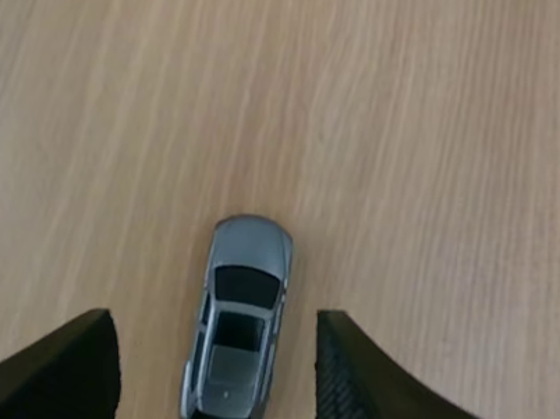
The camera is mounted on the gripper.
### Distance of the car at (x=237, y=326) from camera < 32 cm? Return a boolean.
True

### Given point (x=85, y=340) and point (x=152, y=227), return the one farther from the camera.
Point (x=152, y=227)

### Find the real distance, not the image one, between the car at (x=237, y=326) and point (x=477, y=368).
8.6 cm

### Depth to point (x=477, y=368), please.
18.4 cm

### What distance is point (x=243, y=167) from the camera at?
18.7 cm

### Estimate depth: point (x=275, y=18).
19.6 cm

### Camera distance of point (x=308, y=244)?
18.5 cm

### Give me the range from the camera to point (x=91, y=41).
18.9 cm

